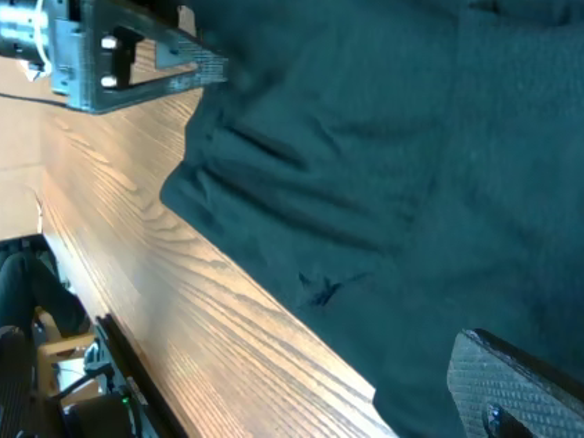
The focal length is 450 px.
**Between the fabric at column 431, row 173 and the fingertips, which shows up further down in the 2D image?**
In the 2D image, the fingertips appear further down.

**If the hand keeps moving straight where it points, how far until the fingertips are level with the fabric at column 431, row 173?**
11.6 centimeters from the fingertips.

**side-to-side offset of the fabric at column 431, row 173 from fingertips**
Probably 8.6 centimeters to the right.

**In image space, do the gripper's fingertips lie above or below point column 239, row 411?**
The gripper's fingertips appear above point column 239, row 411 in the photo.

